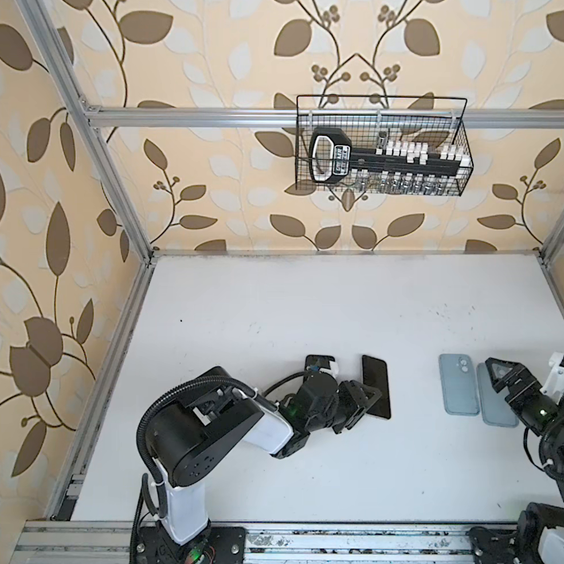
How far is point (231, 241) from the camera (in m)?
1.23
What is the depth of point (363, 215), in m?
1.16
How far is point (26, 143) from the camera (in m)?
0.79
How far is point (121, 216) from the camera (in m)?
1.14
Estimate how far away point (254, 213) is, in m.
1.16
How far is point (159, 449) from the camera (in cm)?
49.8
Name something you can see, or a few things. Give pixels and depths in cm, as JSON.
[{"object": "black tool with white bits", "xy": [394, 164], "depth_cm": 84.0}]
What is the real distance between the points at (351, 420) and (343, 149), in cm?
53.3
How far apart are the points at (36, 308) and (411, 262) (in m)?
0.91
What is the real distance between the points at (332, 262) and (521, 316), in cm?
52.4
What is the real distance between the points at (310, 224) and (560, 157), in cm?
64.4
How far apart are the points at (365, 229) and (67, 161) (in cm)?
74.3
